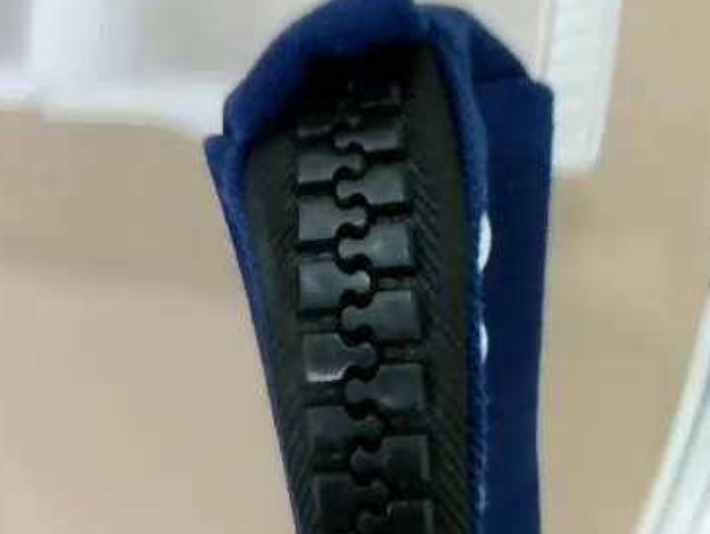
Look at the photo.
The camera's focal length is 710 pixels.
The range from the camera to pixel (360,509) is 8 cm.
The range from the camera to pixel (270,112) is 9 cm.
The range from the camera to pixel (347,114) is 8 cm.
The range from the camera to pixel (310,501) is 8 cm.
